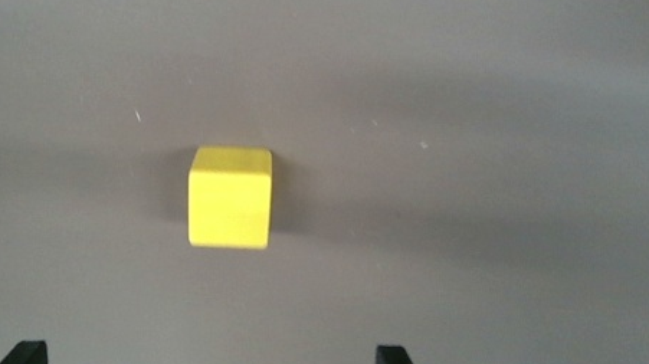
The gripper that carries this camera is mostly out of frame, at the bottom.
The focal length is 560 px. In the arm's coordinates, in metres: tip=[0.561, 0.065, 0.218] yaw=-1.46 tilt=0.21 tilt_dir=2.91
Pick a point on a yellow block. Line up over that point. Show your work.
Yellow block: at (229, 176)
Going straight down, the gripper lands at: (257, 142)
Error right in the picture ≈ -0.015 m
Error up in the picture ≈ -0.006 m
Picture right, in the arm's axes = (cos(yaw), sin(yaw)) = (cos(-1.46), sin(-1.46)) = (0.111, -0.994)
Picture up, in the arm's axes = (-sin(yaw), cos(yaw)) = (0.994, 0.111)
Move = error right * picture right + error up * picture up = -0.015 * (0.111, -0.994) + (-0.006) * (0.994, 0.111) = (-0.008, 0.014) m
Target = tip + move = (0.561, 0.065) + (-0.008, 0.014) = (0.553, 0.079) m
Distance to move = sqrt((-0.008)^2 + 0.014^2) = 0.016 m
Lined up to begin with (within 0.02 m)? 0.016 < 0.02, so yes
